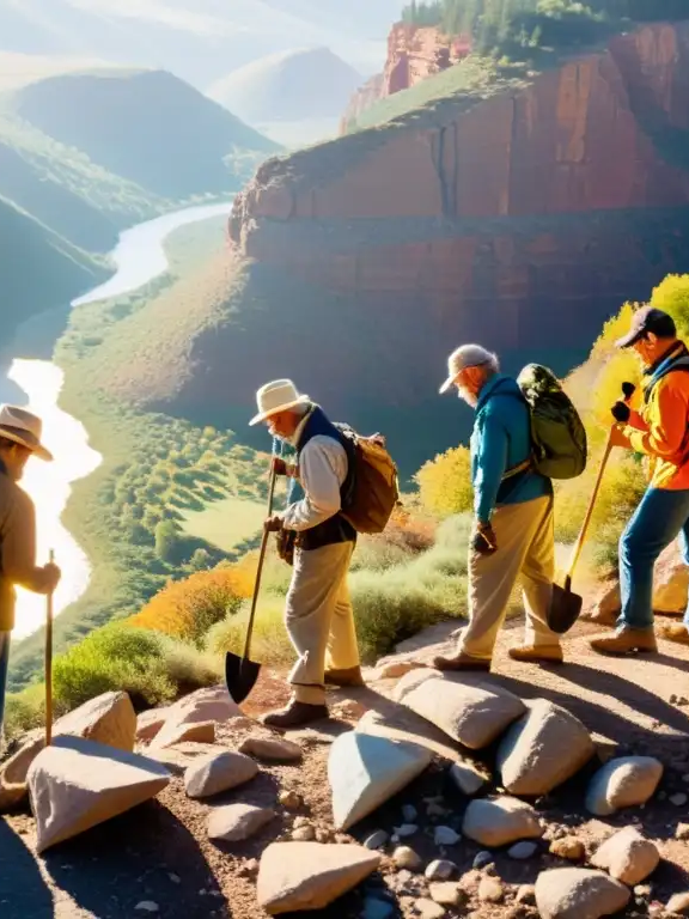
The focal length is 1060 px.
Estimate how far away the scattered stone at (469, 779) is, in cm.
524.8
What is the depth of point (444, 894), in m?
4.59
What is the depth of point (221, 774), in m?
5.50
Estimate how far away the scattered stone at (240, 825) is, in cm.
512.9
